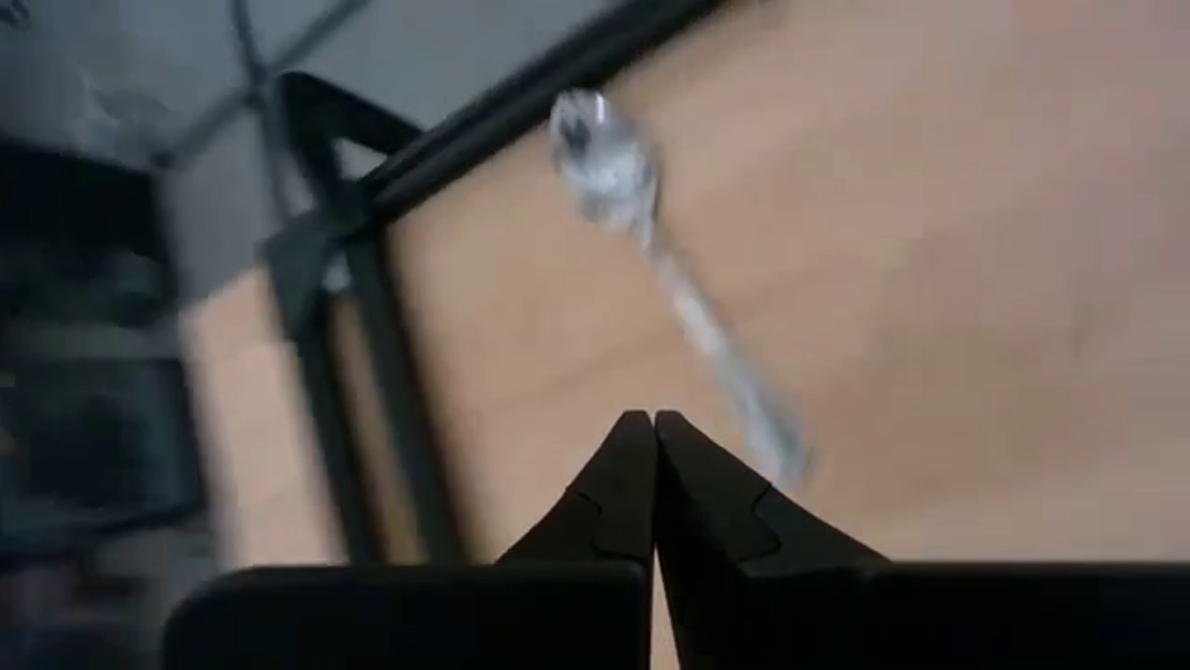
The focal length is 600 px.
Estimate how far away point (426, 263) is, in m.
0.321
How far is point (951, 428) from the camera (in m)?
0.206
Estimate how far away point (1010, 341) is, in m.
0.198
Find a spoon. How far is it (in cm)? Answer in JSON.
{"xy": [605, 157], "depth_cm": 24.4}
